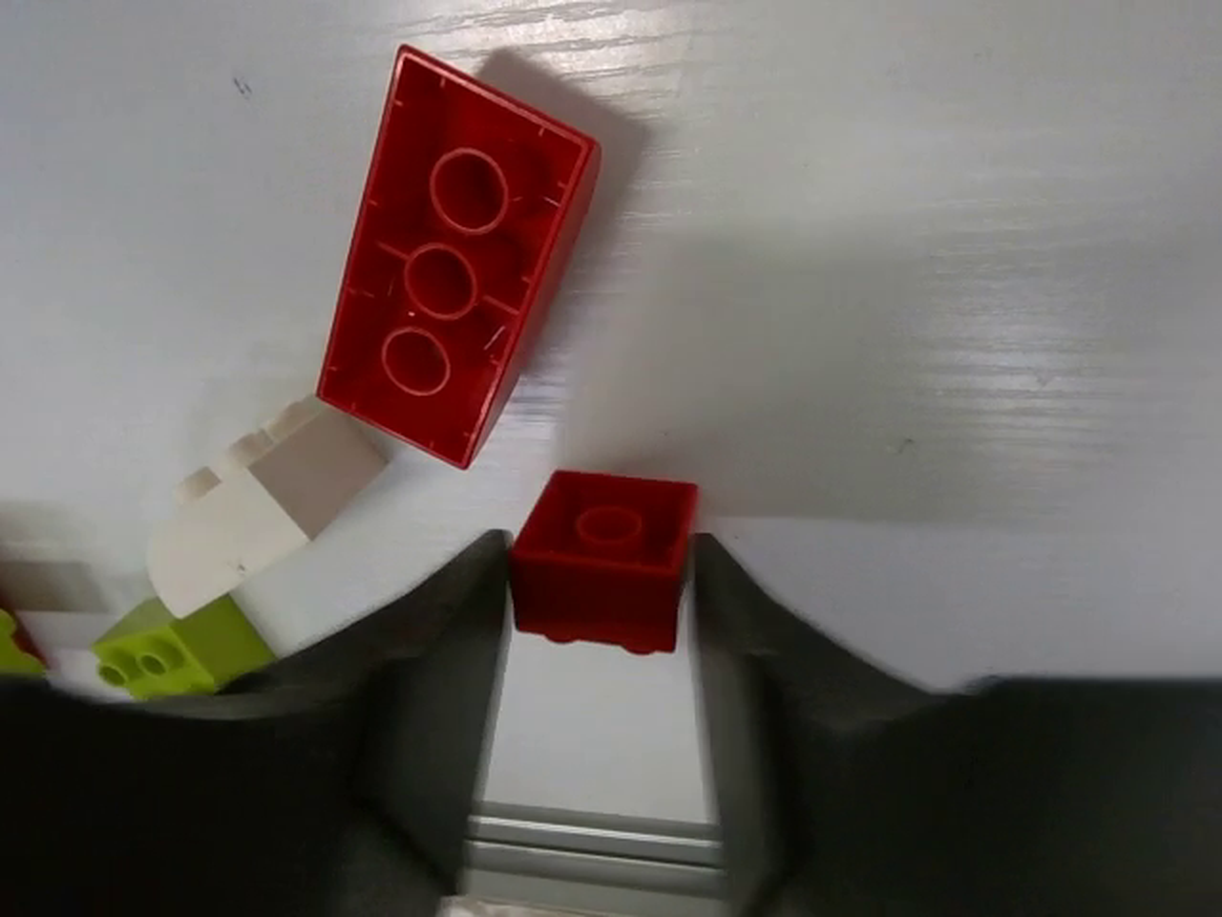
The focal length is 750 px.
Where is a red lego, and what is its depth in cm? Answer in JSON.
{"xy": [600, 549], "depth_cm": 13.2}
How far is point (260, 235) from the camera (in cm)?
15.0
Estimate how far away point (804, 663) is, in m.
0.08
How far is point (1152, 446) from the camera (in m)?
0.13
